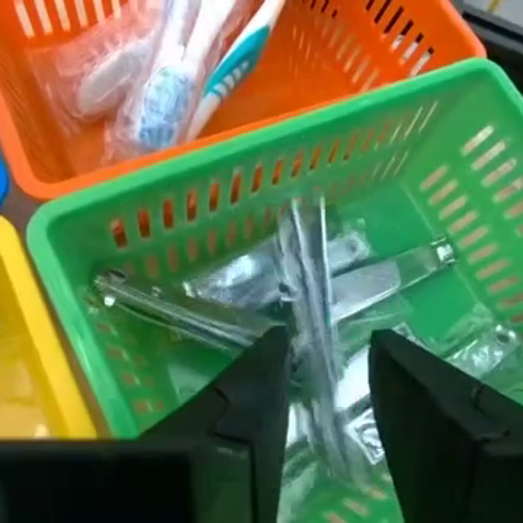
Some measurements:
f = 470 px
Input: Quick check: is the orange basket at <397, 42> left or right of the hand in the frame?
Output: Right
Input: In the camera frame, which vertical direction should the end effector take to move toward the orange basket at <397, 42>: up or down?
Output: Up
